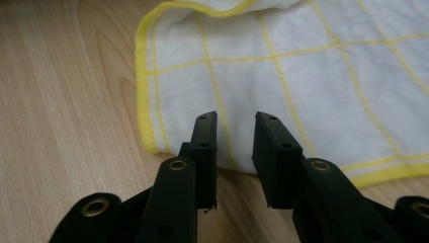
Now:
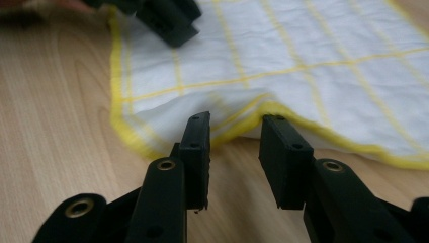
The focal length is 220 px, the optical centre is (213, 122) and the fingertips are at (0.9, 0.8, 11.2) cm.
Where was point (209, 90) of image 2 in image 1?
[238, 67]
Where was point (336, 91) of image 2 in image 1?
[375, 71]
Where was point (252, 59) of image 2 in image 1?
[283, 35]
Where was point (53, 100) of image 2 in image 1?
[74, 70]
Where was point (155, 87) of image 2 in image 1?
[181, 60]
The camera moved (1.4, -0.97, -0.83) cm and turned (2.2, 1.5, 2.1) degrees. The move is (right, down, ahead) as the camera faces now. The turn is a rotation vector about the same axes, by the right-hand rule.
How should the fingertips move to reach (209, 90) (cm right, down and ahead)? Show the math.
Same point in image 1: (238, 67)
Lens distortion: small
Without the rotation = (238, 67) rotated by (-2.2, -1.5, -2.1) degrees = (230, 75)
Parallax in x = 230 - 209 = 21 px
Pixels from centre = 230 - 213 = 17 px
Depth = (focal length * move right - pixels from centre * move ahead) / parallax = (220 * 1.4 - 17 * (-0.83)) / 21 = (308 - (-14.11)) / 21 = 322.11 / 21 = 15.3 cm
Right of the camera = (x - centre x) * depth / focal length = (209 - 213) * 15.3 / 220 = -0.3 cm
Down from the camera = (y - centre y) * depth / focal length = (90 - 122) * 15.3 / 220 = -2.2 cm
Offset = (right, down, depth) - fingertips = (-0.3, -2.2, 15.3) - (0.9, 0.8, 11.2) = (-1.2, -3.0, 4.1) cm
Between the fingers? no
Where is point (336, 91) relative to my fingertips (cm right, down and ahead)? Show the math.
Same point in image 1: (375, 71)
Lens distortion: small
Without the rotation = (375, 71) rotated by (-2.2, -1.5, -2.1) degrees = (363, 75)
Parallax in x = 363 - 336 = 27 px
Pixels from centre = 363 - 213 = 150 px
Depth = (focal length * move right - pixels from centre * move ahead) / parallax = (220 * 1.4 - 150 * (-0.83)) / 27 = (308 - (-124.5)) / 27 = 432.5 / 27 = 16.0 cm
Right of the camera = (x - centre x) * depth / focal length = (336 - 213) * 16.0 / 220 = 8.9 cm
Down from the camera = (y - centre y) * depth / focal length = (91 - 122) * 16.0 / 220 = -2.3 cm
Offset = (right, down, depth) - fingertips = (8.9, -2.3, 16.0) - (0.9, 0.8, 11.2) = (8.0, -3.1, 4.8) cm
Between the fingers? no
